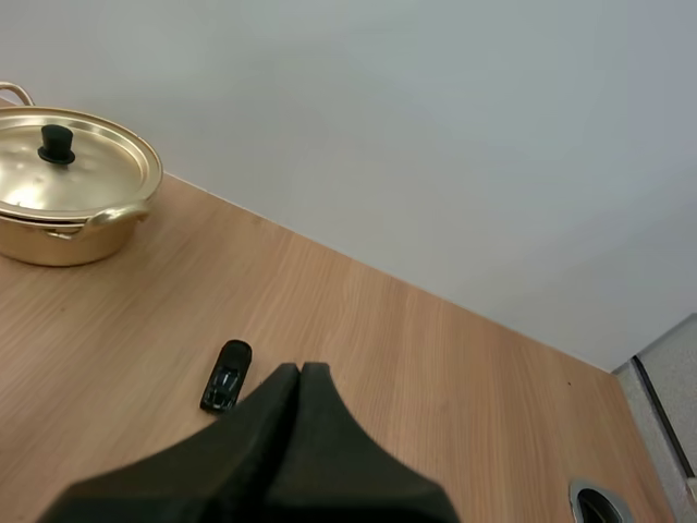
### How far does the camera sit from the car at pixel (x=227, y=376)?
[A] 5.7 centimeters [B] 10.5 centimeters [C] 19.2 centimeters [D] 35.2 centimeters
[D] 35.2 centimeters

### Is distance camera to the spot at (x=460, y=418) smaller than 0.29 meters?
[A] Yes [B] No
[B] No

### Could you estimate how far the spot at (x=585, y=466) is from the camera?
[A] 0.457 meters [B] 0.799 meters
[A] 0.457 meters

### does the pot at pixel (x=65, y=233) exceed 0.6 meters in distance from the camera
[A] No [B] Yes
[A] No

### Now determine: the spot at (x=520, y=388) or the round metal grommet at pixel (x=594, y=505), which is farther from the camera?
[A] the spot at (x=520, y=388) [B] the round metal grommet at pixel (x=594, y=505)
[A] the spot at (x=520, y=388)

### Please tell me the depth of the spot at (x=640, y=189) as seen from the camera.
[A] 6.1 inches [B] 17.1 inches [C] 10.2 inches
[B] 17.1 inches

